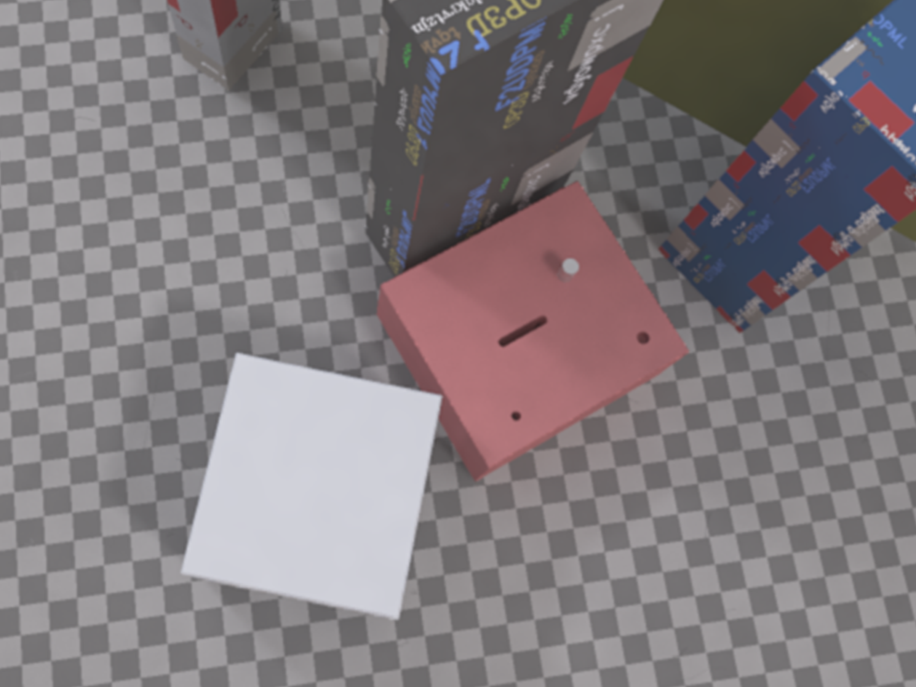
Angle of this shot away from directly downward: 16°
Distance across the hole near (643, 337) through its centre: 0.5cm
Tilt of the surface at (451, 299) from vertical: 90°
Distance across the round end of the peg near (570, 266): 0.6cm
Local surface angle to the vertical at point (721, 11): 0°
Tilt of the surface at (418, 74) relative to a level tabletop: 90°
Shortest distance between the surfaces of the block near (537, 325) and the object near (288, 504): 0.6cm
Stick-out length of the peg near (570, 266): 1.2cm
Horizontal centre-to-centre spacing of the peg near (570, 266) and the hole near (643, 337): 4.1cm
